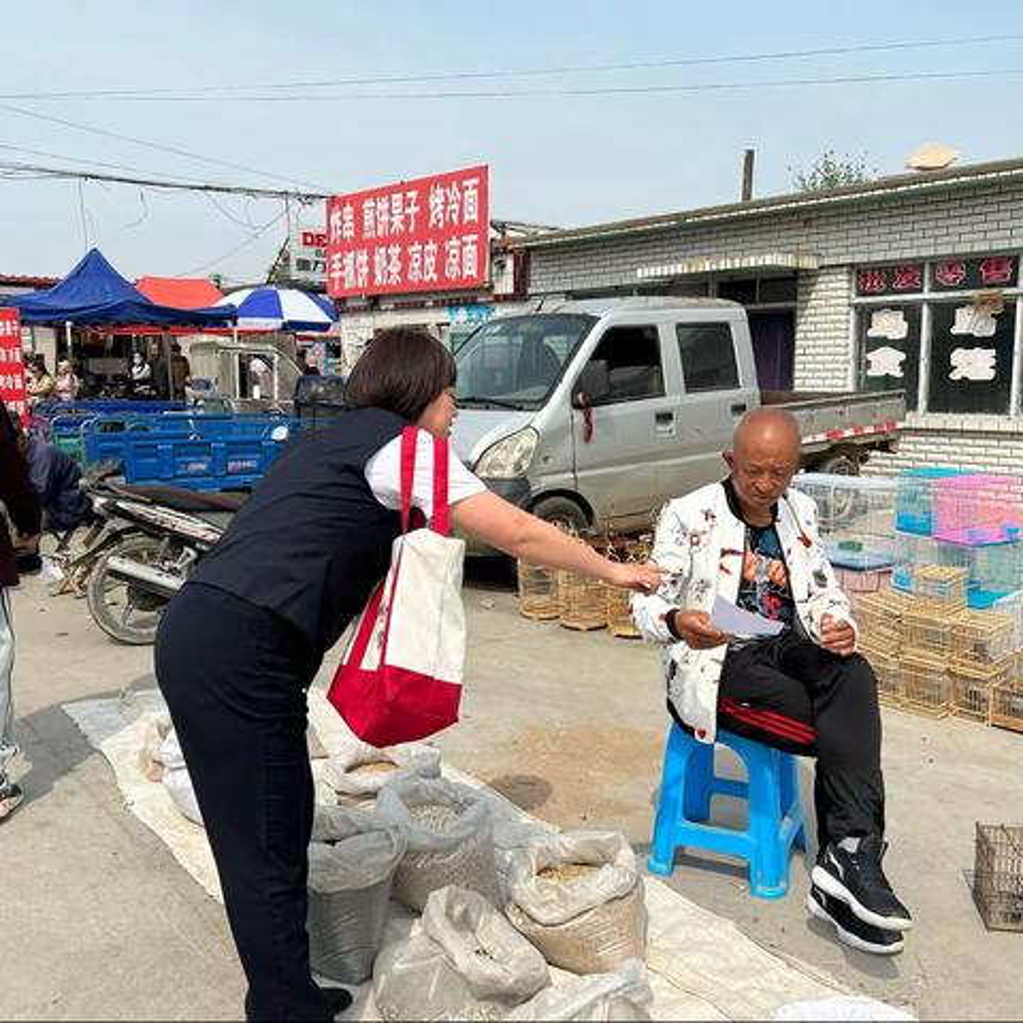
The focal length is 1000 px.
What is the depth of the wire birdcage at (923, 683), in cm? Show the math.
Endpoints: (924, 651), (924, 714)
Physical size ≈ 31.1 cm
Size in the image = 714 − 651 = 63 px
Distance from the camera = focal length × physical size ÷ size in the image = 1000 × 31.1 ÷ 63 = 493.7 cm
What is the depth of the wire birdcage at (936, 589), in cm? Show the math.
Endpoints: (912, 586), (968, 586)
Physical size ≈ 28.8 cm
Size in the image = 968 − 912 = 56 px
Distance from the camera = focal length × physical size ÷ size in the image = 1000 × 28.8 ÷ 56 = 514.3 cm
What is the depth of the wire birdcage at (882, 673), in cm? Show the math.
Endpoints: (870, 641), (894, 705)
Physical size ≈ 35.1 cm
Size in the image = √((894 − 870)² + (705 − 641)²) = 68 px
Distance from the camera = focal length × physical size ÷ size in the image = 1000 × 35.1 ÷ 68 = 516.2 cm
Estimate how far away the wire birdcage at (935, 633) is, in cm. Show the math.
Endpoints: (901, 624), (953, 637)
Physical size ≈ 27.3 cm
Size in the image = √((953 − 901)² + (637 − 624)²) = 54 px
Distance from the camera = focal length × physical size ÷ size in the image = 1000 × 27.3 ÷ 54 = 505.6 cm
